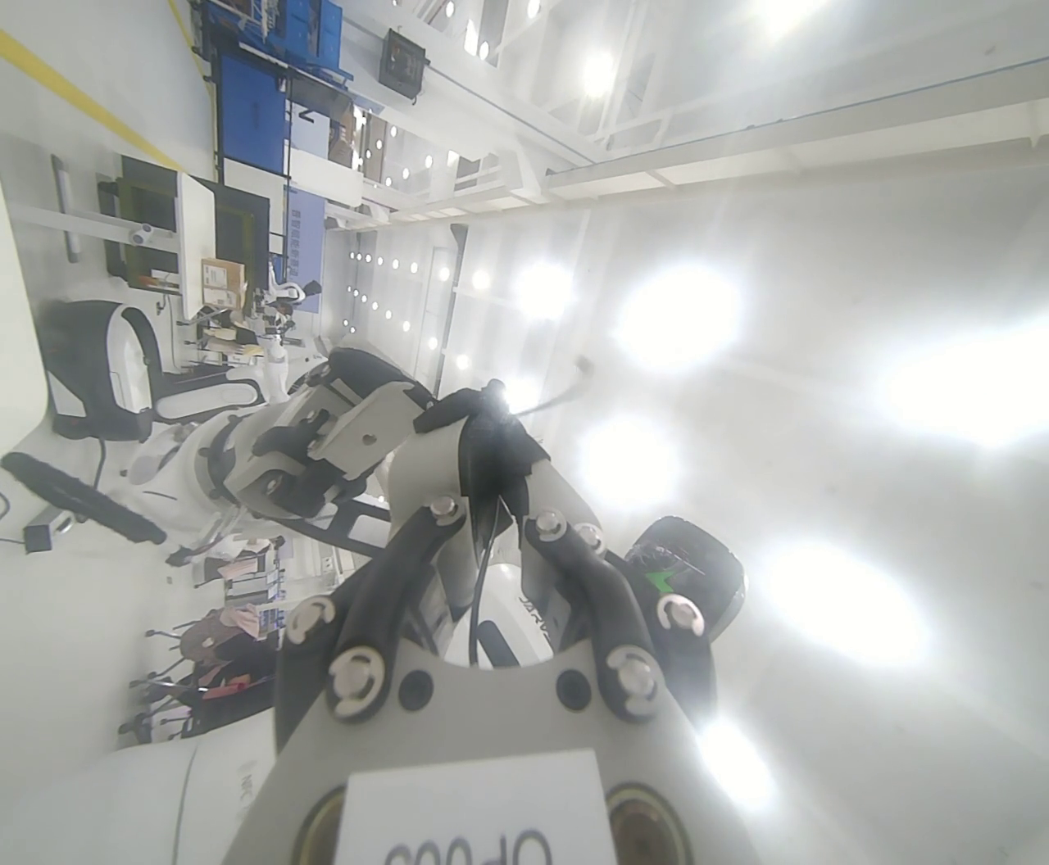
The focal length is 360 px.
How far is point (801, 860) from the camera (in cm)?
337.2
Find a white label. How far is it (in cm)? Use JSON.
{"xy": [537, 809], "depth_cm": 5.0}
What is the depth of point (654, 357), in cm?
422.5
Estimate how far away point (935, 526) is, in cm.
262.1
